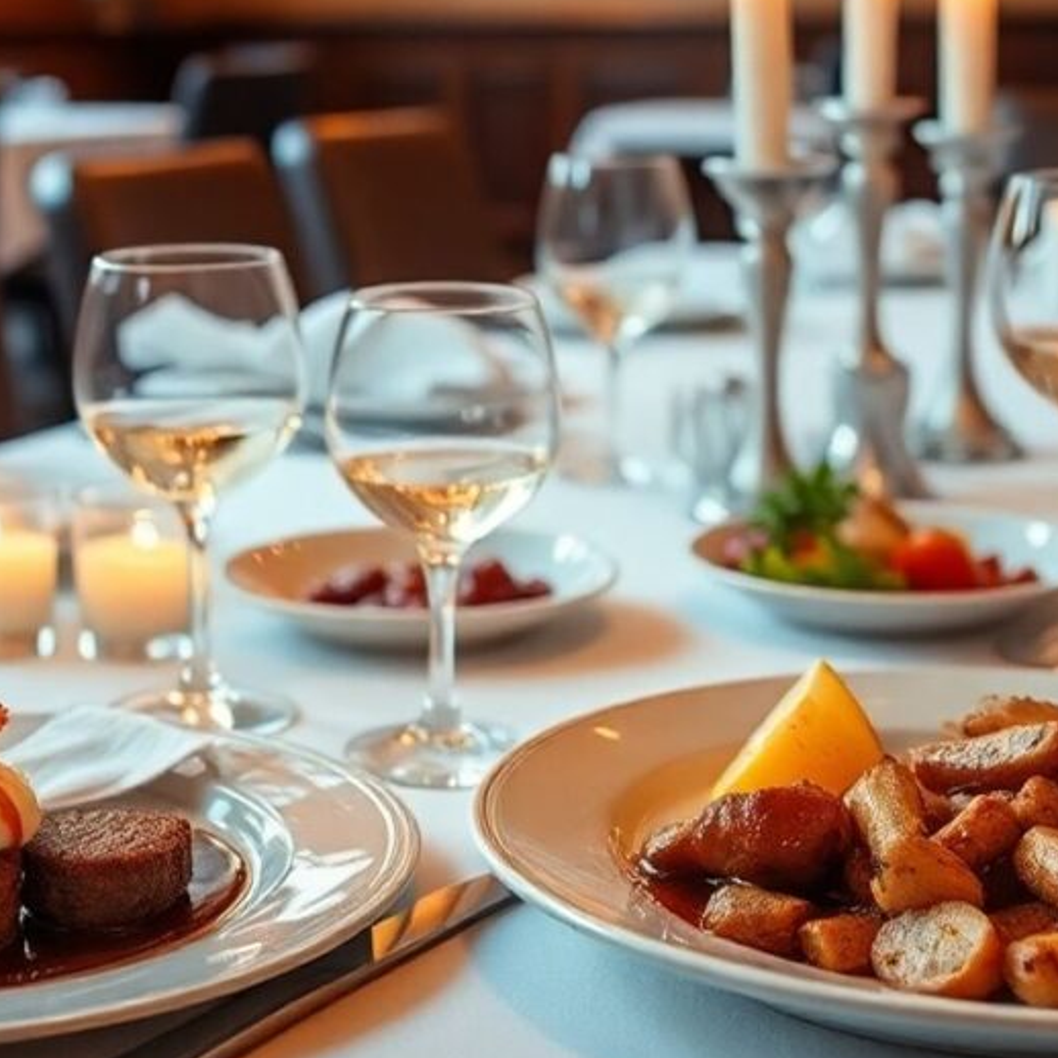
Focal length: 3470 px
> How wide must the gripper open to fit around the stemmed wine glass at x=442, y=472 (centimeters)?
7.0 cm
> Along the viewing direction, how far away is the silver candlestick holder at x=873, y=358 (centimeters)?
161.7 cm
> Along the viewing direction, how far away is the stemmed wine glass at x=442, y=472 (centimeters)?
112.4 cm
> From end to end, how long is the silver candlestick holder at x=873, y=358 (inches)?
7.1 in
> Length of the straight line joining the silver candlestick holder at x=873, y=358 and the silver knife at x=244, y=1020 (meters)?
0.744 m
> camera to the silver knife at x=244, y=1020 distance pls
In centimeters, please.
94.9 cm
